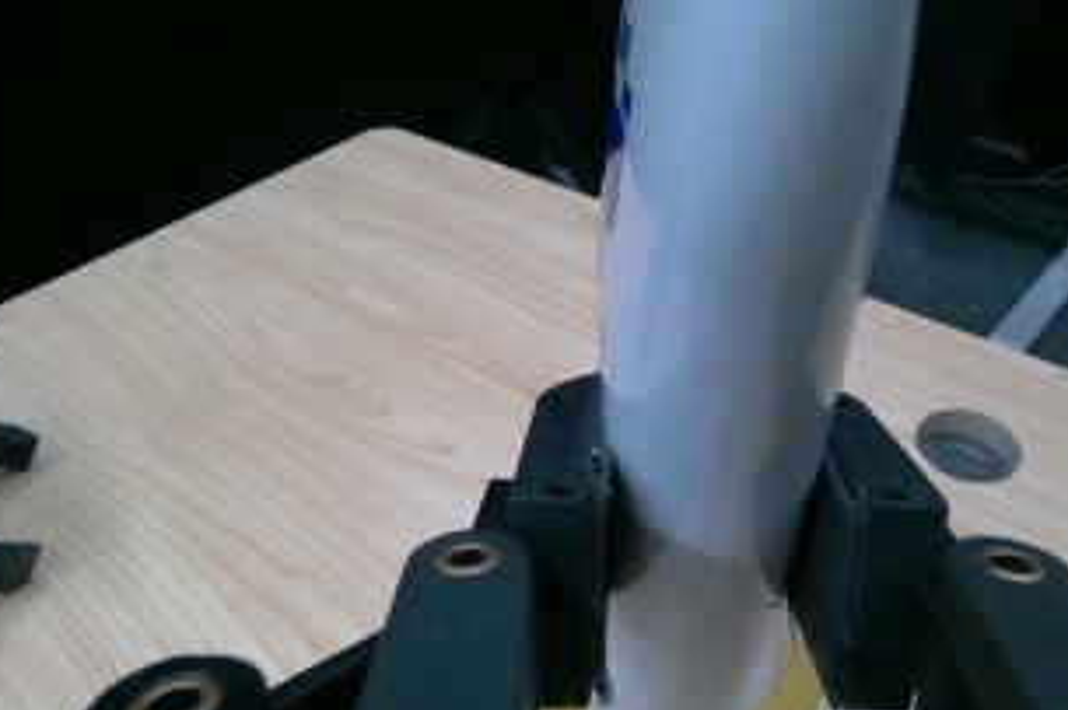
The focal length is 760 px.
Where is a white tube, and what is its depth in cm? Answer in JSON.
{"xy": [761, 92], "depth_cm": 5.8}
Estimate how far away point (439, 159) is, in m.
0.612
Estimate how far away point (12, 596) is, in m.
0.337
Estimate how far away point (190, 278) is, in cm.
50.8
